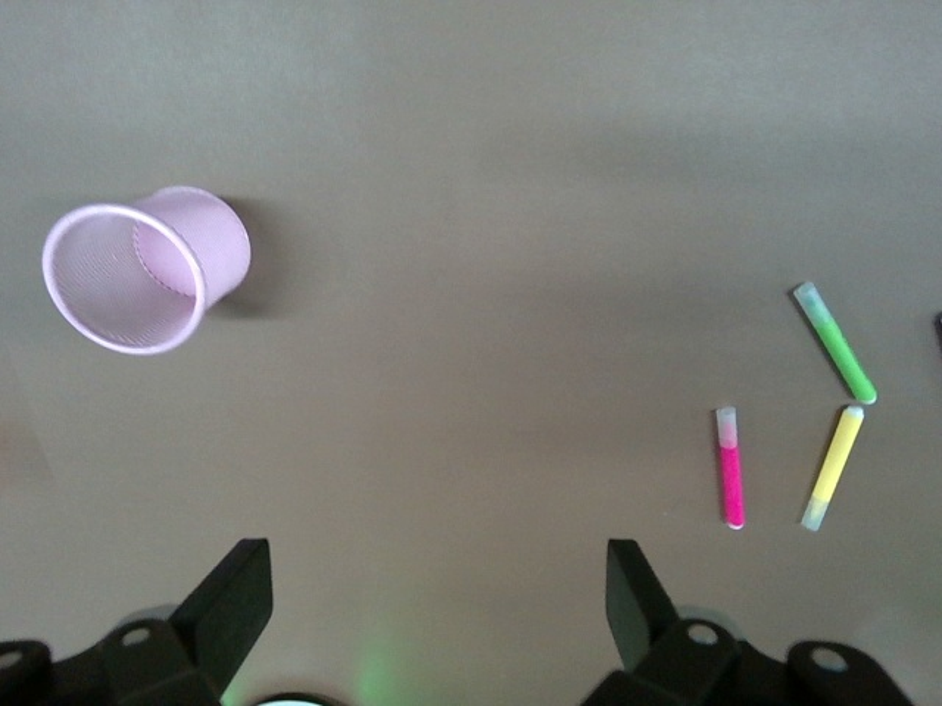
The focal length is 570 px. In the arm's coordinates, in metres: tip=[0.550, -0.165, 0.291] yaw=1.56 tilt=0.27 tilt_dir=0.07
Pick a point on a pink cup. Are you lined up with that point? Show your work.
Pink cup: at (144, 268)
Going straight down, the gripper lands at: (451, 304)
Gap right in the picture ≈ -0.223 m
Gap up in the picture ≈ 0.037 m
Picture right, in the arm's axes = (cos(yaw), sin(yaw)) = (cos(1.56), sin(1.56)) = (0.011, 1.000)
Picture up, in the arm's axes = (-sin(yaw), cos(yaw)) = (-1.000, 0.011)
Move = gap right × picture right + gap up × picture up = -0.223 × (0.011, 1.000) + 0.037 × (-1.000, 0.011) = (-0.039, -0.223) m
Target = tip + move = (0.550, -0.165) + (-0.039, -0.223) = (0.511, -0.388) m
Length of the move = √((-0.039)² + (-0.223)²) = 0.226 m
Lined up (within 0.02 m)? 0.226 ≥ 0.02, so no
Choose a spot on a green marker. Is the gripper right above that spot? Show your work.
Green marker: at (835, 343)
Going straight down, the gripper lands at: (451, 304)
Gap right in the picture ≈ 0.310 m
Gap up in the picture ≈ -0.040 m
Picture right, in the arm's axes = (cos(yaw), sin(yaw)) = (cos(1.56), sin(1.56)) = (0.011, 1.000)
Picture up, in the arm's axes = (-sin(yaw), cos(yaw)) = (-1.000, 0.011)
Move = gap right × picture right + gap up × picture up = 0.310 × (0.011, 1.000) + (-0.040) × (-1.000, 0.011) = (0.043, 0.310) m
Target = tip + move = (0.550, -0.165) + (0.043, 0.310) = (0.593, 0.145) m
Length of the move = √(0.043² + 0.310²) = 0.313 m
Lined up (within 0.02 m)? 0.313 ≥ 0.02, so no
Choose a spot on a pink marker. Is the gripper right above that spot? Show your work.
Pink marker: at (729, 465)
Going straight down, the gripper lands at: (451, 304)
Gap right in the picture ≈ 0.244 m
Gap up in the picture ≈ -0.157 m
Picture right, in the arm's axes = (cos(yaw), sin(yaw)) = (cos(1.56), sin(1.56)) = (0.011, 1.000)
Picture up, in the arm's axes = (-sin(yaw), cos(yaw)) = (-1.000, 0.011)
Move = gap right × picture right + gap up × picture up = 0.244 × (0.011, 1.000) + (-0.157) × (-1.000, 0.011) = (0.160, 0.242) m
Target = tip + move = (0.550, -0.165) + (0.160, 0.242) = (0.710, 0.077) m
Length of the move = √(0.160² + 0.242²) = 0.290 m
Lined up (within 0.02 m)? 0.290 ≥ 0.02, so no
